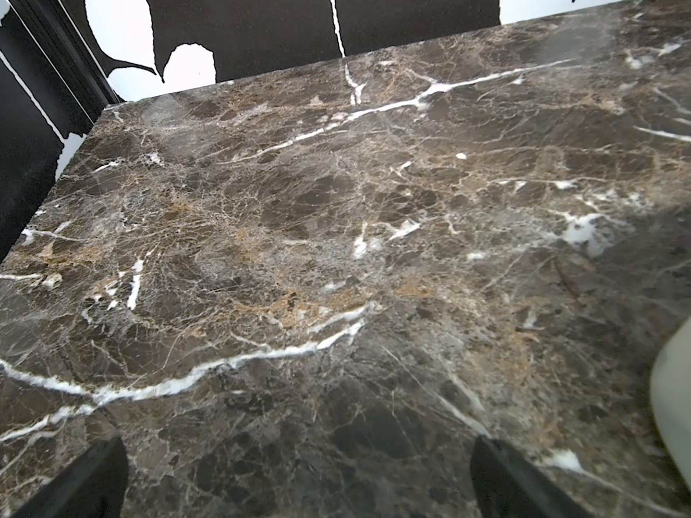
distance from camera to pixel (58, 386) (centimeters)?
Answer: About 17.9 centimetres from the camera.
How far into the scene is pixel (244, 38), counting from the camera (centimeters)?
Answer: 37.1 centimetres, roughly.
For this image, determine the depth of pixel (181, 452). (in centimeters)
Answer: Pixel (181, 452) sits about 15.5 centimetres away.
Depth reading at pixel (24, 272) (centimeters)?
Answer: Around 23.5 centimetres.
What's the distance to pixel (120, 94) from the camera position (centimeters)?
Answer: 40.6 centimetres.
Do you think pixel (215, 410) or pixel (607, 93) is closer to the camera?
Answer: The nearer one is pixel (215, 410).
